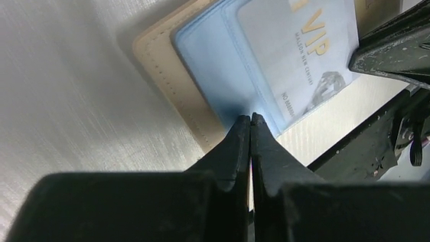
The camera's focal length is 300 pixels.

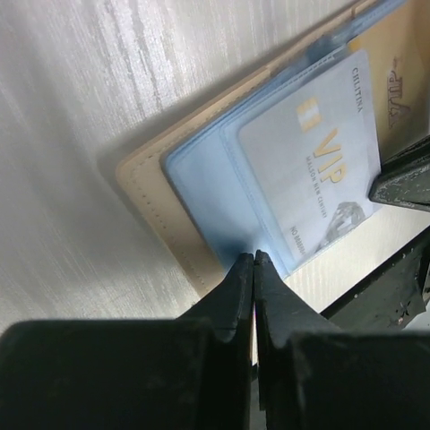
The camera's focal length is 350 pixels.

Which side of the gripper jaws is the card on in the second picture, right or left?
right

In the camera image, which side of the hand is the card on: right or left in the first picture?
right

